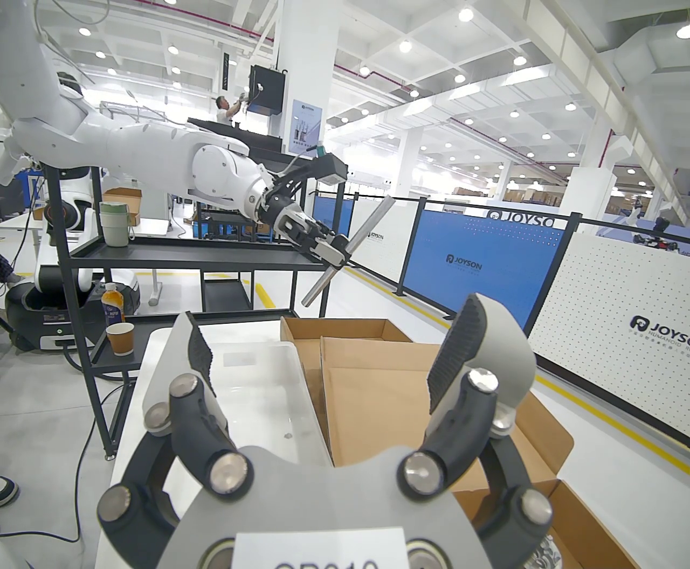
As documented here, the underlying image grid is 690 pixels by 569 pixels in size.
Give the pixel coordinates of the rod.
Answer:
(372,219)

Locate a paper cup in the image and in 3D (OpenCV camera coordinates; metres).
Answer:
(119, 338), at (-0.706, 0.202, 0.816)

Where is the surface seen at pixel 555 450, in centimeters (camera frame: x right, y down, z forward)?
(29.6, 23.6, 32.3)

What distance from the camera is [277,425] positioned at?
0.396m

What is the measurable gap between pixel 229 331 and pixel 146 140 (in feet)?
1.456

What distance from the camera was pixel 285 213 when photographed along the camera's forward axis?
0.393m

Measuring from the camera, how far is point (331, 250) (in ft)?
1.291

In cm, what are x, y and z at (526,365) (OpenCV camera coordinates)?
(5.6, 2.6, 7.4)

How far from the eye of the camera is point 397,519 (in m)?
0.049

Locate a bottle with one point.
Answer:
(109,305)

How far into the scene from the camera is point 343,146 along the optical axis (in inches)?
196.44

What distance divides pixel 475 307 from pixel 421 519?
6.4 cm

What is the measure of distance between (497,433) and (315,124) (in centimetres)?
270.4

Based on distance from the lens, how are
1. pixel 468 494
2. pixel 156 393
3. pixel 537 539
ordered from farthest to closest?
pixel 468 494, pixel 156 393, pixel 537 539

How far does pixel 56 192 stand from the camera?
60.2 centimetres

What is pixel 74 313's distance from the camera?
0.659 metres

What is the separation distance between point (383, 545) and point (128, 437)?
1.493ft

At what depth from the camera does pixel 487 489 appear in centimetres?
28.7

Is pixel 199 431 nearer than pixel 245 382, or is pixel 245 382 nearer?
pixel 199 431

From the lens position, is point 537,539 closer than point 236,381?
Yes
